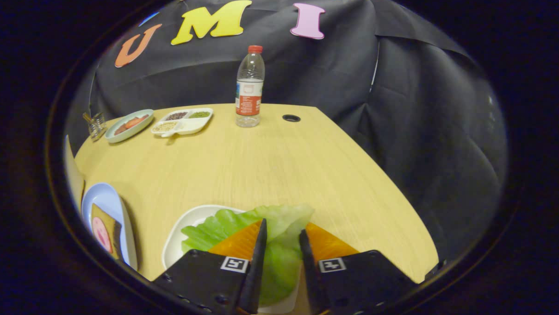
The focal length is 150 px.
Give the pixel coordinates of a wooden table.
(x=275, y=167)
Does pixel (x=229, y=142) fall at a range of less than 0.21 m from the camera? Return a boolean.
false
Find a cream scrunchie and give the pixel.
not in this picture
